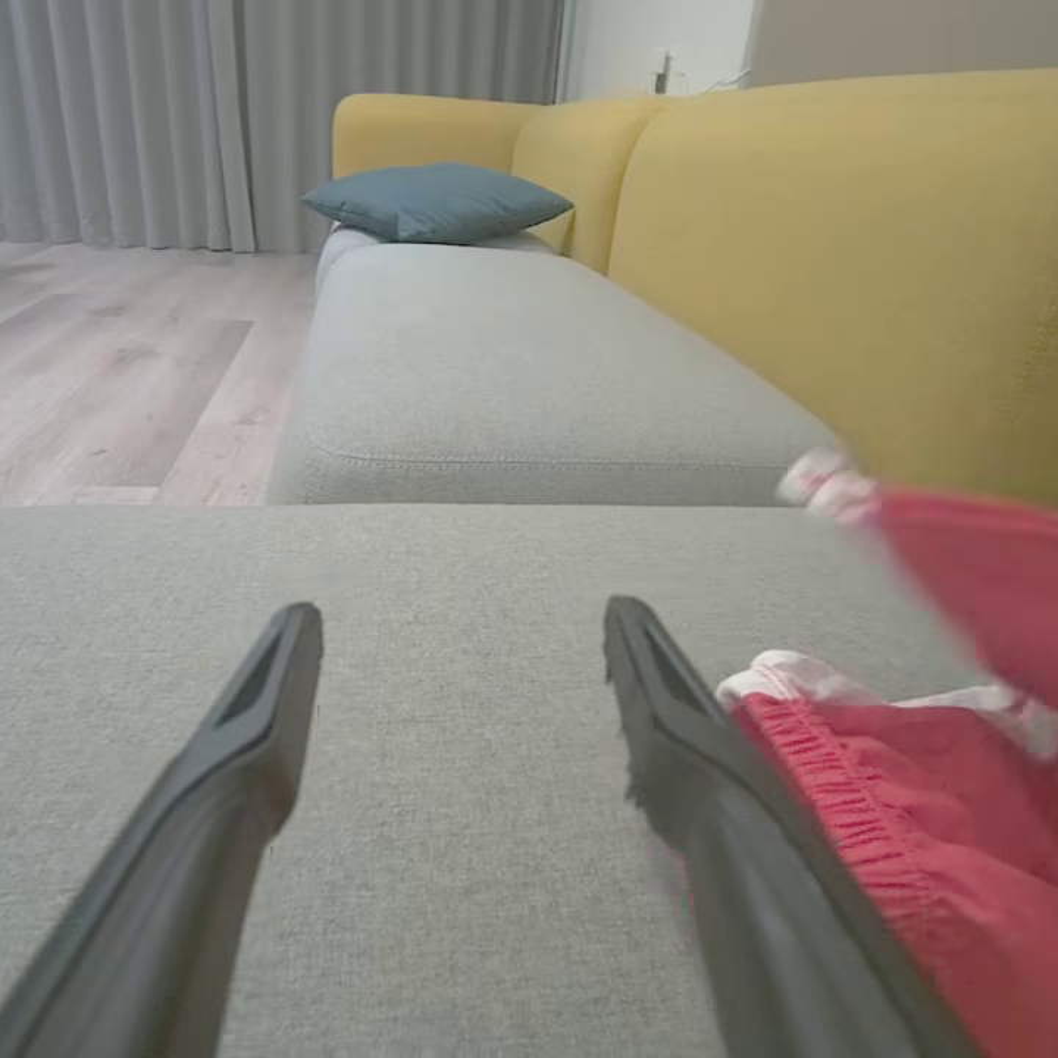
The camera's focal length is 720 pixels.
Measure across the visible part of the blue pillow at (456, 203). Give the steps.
Physical size ≈ 65.6 cm
Edges: (304, 203), (572, 203)
Apparent size = 572 - 304 = 268 px
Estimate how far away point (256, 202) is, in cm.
337.8
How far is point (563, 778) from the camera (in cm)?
25.0
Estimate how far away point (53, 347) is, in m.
1.920
